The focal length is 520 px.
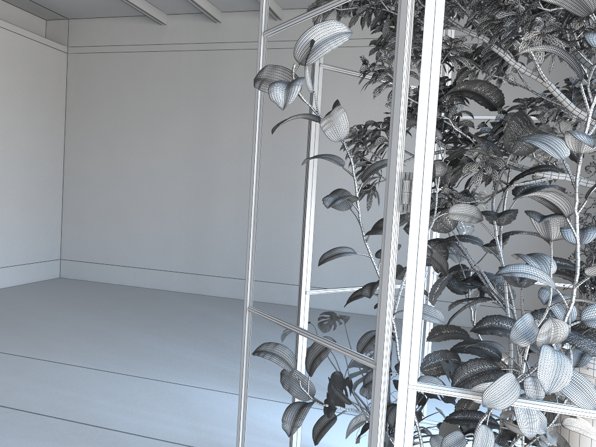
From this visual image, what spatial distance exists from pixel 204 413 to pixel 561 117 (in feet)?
10.00

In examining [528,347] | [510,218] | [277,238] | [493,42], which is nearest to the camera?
[528,347]

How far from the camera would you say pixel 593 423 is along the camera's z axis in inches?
77.1

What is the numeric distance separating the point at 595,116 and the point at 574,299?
419mm

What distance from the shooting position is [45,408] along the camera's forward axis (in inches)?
146

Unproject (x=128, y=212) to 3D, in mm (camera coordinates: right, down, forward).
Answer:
(-2754, -175, 8377)

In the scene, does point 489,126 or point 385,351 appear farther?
point 489,126

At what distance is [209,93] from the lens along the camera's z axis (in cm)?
790

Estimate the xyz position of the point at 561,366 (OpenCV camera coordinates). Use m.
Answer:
(0.58, 0.32, 1.14)

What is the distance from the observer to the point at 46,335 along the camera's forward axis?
5459 mm

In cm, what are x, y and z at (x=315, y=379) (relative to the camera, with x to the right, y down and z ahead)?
(16, 140, 461)

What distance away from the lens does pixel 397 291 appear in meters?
7.20

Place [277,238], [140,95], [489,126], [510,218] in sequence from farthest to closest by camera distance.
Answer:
[140,95]
[277,238]
[489,126]
[510,218]

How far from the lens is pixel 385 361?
56.5 inches

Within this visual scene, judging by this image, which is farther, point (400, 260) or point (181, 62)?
point (181, 62)

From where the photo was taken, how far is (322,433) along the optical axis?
1907 millimetres

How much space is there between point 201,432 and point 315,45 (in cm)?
290

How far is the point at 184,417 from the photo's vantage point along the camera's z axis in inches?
146

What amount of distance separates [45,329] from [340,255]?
5.11 m

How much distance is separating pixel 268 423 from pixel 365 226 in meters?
4.04

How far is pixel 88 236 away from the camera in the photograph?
8.61 metres

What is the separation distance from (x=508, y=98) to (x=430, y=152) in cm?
603
